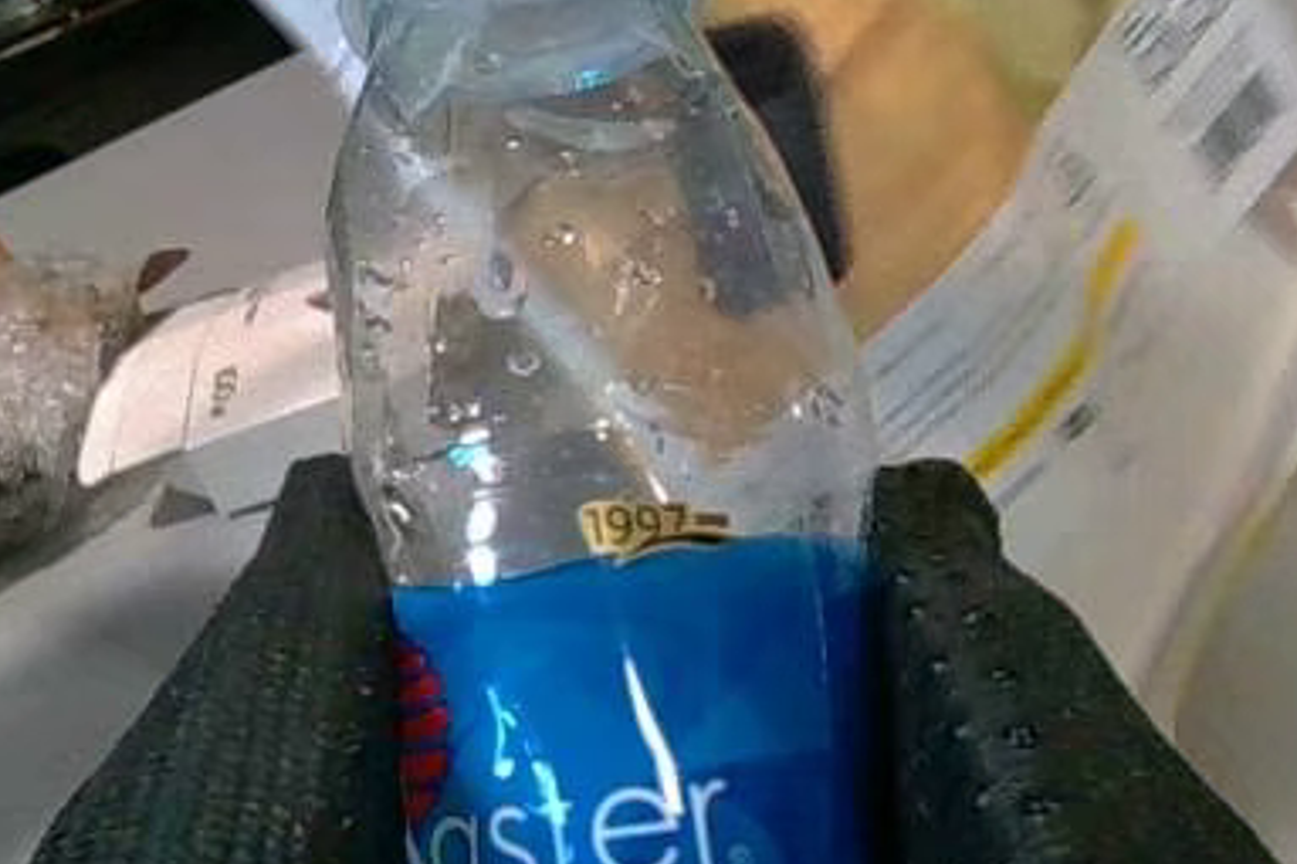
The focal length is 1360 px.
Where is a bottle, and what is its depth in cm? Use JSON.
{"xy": [614, 438], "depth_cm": 8.0}
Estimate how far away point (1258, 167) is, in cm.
19.4
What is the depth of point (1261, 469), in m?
0.190
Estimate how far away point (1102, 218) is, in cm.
17.6
